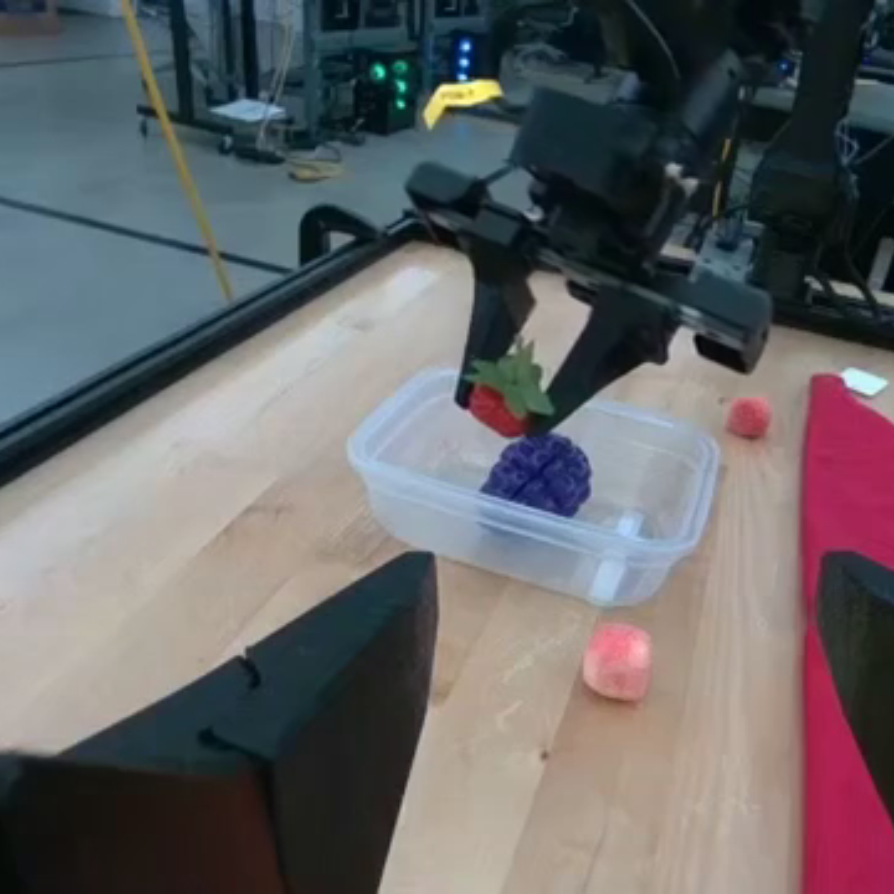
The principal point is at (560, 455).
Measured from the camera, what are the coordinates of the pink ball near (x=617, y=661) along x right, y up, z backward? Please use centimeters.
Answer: (2.3, -8.4, -32.5)
